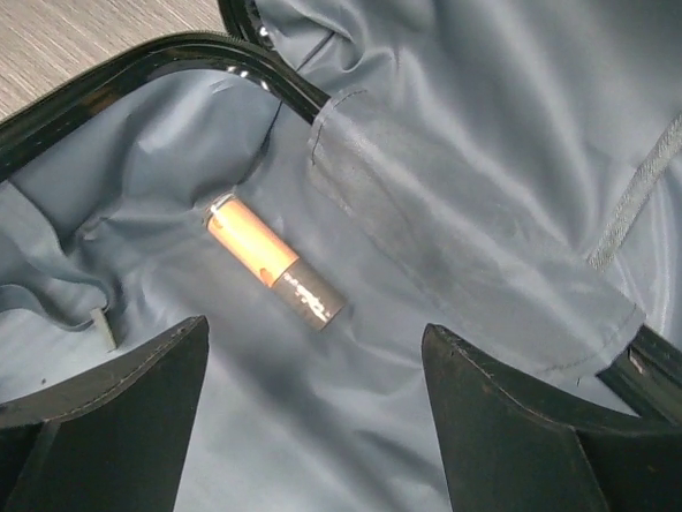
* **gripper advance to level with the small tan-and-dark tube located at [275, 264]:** 124 millimetres
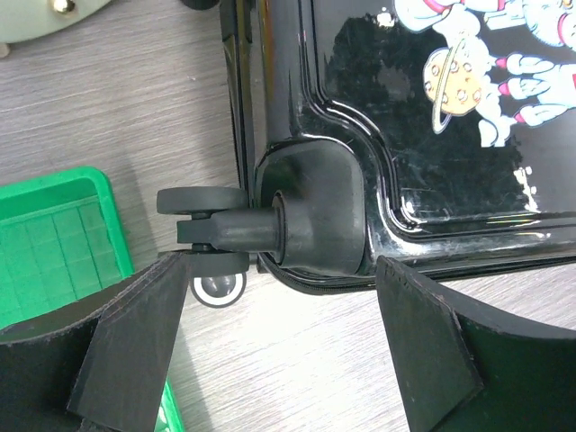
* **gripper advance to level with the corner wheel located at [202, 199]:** 49 millimetres
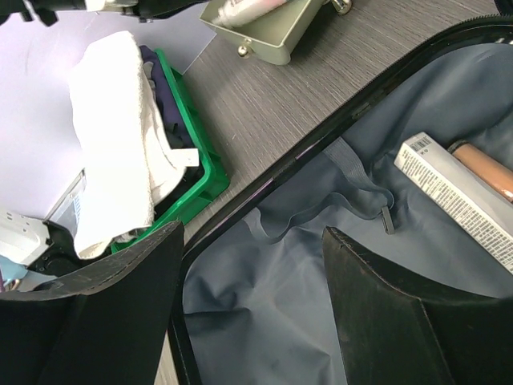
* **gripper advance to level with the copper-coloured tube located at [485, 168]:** 113 millimetres
